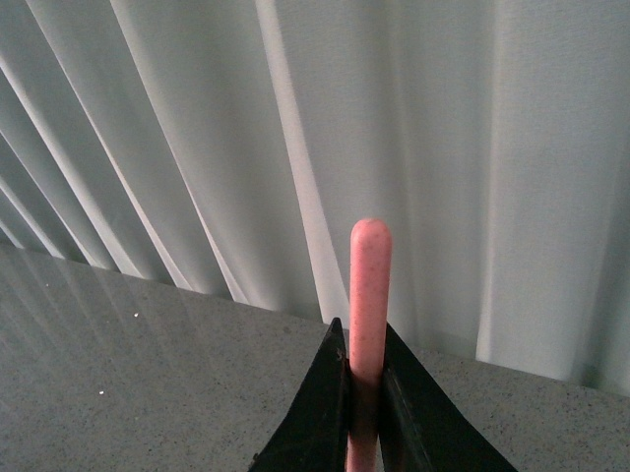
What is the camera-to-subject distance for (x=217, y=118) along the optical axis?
40.2cm

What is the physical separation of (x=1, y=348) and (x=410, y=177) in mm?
690

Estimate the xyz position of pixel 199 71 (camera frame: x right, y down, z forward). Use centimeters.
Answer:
(-11.3, -16.5, 37.7)

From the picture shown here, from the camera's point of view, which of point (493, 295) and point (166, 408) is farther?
point (166, 408)

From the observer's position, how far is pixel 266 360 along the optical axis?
48.2cm

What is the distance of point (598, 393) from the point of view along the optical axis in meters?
0.358

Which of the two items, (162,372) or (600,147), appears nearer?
(600,147)

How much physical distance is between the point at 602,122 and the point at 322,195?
8.65 inches

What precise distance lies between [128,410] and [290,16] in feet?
1.494

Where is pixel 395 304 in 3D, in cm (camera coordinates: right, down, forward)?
(9.4, 7.5, 46.4)

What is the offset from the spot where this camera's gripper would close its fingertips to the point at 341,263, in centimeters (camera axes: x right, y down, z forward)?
(1.9, 0.1, 32.4)

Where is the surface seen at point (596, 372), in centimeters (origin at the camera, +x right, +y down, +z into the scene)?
(27.9, 13.1, 38.6)

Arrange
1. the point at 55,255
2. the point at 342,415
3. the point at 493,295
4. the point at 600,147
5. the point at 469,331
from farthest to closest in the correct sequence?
the point at 55,255
the point at 469,331
the point at 493,295
the point at 600,147
the point at 342,415

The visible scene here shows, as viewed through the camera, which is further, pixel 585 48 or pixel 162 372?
pixel 162 372

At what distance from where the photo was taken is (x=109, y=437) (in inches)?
17.11

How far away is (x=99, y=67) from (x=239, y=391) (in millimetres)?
397

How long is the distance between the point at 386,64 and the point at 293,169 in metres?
0.122

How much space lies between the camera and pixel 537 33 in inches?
8.94

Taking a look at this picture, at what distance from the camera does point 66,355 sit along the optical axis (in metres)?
0.577

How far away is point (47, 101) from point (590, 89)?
59.8 centimetres

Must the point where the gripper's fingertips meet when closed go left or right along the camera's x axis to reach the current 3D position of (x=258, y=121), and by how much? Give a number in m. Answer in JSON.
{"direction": "left", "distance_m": 0.066}

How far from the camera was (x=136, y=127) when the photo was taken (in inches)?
18.64

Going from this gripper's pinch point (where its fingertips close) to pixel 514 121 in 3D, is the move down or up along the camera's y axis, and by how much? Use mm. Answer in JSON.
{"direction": "up", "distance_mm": 103}

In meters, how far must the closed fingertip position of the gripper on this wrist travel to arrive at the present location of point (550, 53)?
0.229

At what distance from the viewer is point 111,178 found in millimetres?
571

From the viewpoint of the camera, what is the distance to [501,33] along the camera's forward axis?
0.234 m

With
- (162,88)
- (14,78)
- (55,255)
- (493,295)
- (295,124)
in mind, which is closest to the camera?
(295,124)
